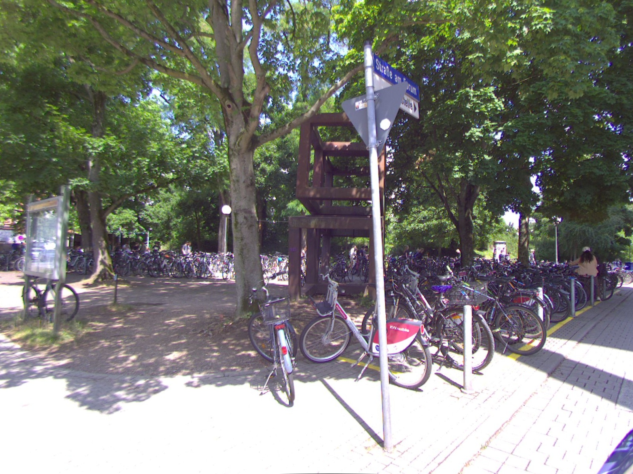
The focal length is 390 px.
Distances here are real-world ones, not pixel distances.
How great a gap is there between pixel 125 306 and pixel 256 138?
16.5 ft

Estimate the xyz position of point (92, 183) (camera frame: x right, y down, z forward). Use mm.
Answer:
(-7881, -1837, 14098)

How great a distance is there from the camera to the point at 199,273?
704 inches

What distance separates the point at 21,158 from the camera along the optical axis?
491 inches

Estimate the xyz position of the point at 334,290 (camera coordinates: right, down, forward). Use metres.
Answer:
(0.51, 1.49, 11.31)

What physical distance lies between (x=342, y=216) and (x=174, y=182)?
285 inches

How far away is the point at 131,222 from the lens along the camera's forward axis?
40845 millimetres

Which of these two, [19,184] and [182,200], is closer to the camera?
[19,184]

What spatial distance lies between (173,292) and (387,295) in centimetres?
657

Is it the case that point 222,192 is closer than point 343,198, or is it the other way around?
point 343,198

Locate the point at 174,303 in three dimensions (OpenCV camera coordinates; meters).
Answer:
(-3.56, 1.62, 10.04)

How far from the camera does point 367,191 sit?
9611 millimetres

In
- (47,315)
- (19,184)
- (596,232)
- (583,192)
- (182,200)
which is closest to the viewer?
(47,315)

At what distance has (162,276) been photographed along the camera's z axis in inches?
747

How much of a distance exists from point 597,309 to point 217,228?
29408 mm

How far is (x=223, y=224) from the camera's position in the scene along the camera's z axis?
101ft

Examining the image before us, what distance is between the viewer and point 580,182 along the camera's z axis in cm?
1031

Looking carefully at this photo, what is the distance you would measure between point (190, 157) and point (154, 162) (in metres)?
1.10

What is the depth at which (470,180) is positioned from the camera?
9.23 metres

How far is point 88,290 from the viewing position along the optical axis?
1258 centimetres

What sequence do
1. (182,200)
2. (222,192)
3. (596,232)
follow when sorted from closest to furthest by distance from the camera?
(222,192)
(182,200)
(596,232)

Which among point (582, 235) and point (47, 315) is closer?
point (47, 315)

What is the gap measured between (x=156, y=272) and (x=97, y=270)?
4.53 metres
